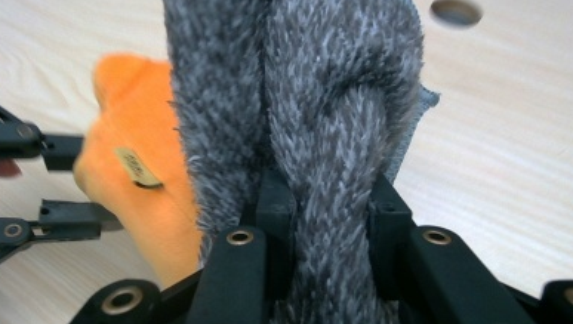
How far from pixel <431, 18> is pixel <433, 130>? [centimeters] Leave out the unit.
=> 14.1
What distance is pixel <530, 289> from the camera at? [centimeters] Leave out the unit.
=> 18.9
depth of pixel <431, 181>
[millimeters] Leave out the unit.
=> 227
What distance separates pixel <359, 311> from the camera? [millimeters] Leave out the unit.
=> 71
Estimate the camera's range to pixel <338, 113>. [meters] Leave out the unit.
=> 0.078
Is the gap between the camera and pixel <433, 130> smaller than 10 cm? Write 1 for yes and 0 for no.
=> 0
